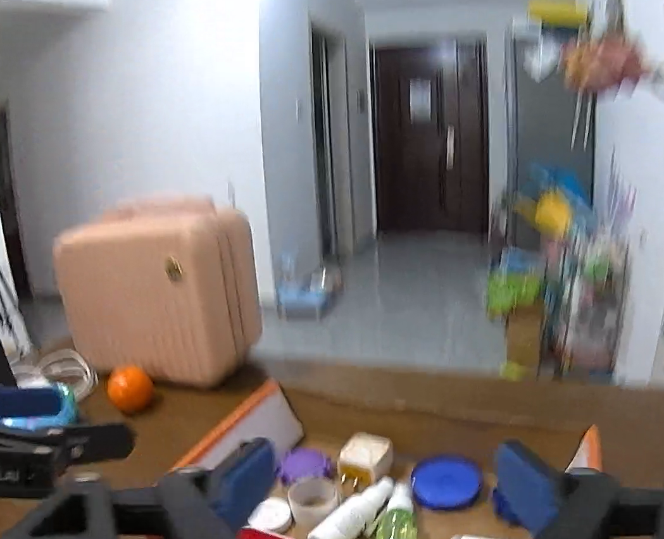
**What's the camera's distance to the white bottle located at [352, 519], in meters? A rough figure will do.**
0.34 m.

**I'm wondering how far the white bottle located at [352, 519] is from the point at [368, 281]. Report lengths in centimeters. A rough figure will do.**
328 cm.

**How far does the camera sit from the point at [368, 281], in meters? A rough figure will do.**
3.62 m.

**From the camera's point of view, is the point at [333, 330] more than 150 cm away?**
Yes.

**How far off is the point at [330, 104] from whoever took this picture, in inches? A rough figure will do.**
155 in.

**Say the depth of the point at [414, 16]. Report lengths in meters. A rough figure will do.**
4.27 m.

